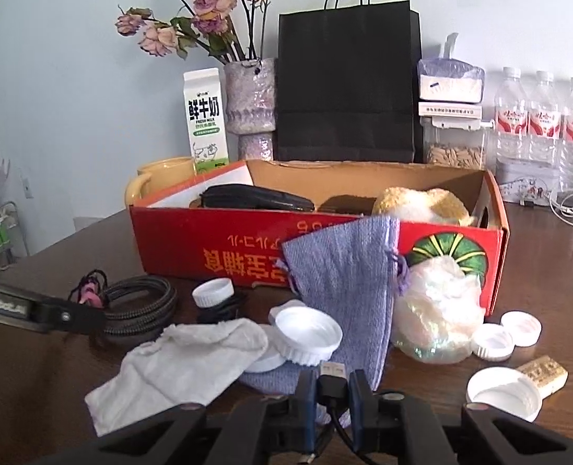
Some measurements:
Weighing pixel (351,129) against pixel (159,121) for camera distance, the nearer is pixel (351,129).
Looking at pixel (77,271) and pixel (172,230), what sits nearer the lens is pixel (172,230).
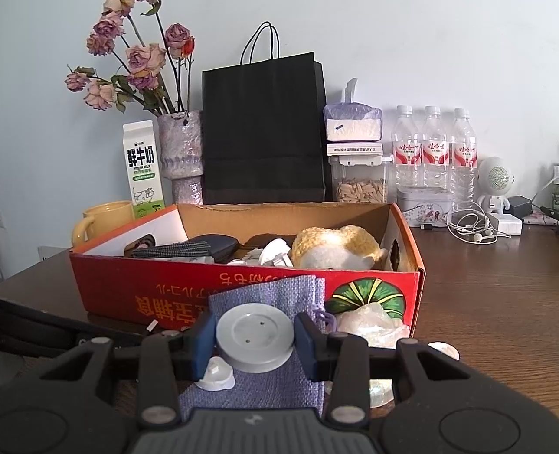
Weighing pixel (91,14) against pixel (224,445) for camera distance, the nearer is pixel (224,445).
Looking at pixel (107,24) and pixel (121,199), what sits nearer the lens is pixel (107,24).
